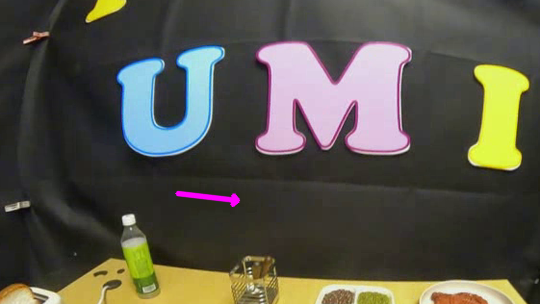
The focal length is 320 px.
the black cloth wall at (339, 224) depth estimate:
75.1 centimeters
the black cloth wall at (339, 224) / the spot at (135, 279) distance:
53.2 centimeters
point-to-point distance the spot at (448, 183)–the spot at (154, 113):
81.1 centimeters
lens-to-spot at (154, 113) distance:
85.4 centimeters
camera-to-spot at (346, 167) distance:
74.4 centimeters
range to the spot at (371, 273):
73.4 centimeters
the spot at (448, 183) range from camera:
69.2 centimeters
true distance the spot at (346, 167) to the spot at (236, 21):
54.1 centimeters
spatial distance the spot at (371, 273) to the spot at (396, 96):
52.7 centimeters
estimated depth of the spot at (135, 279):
65.2 centimeters
